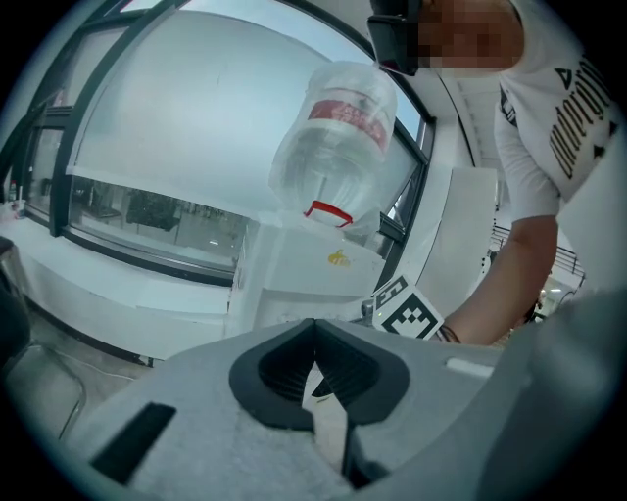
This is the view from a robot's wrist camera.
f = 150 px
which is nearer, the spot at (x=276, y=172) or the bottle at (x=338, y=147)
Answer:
The bottle at (x=338, y=147) is the nearer one.
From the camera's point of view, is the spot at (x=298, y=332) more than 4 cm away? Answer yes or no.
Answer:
Yes
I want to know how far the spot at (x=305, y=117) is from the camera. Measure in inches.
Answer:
10.3 in or so.
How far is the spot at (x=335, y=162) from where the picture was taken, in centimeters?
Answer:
Depth: 27.2 cm.
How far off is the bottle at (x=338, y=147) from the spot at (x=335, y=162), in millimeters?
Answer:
It's about 33 mm.
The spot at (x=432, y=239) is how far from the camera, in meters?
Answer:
Depth: 1.101 m.
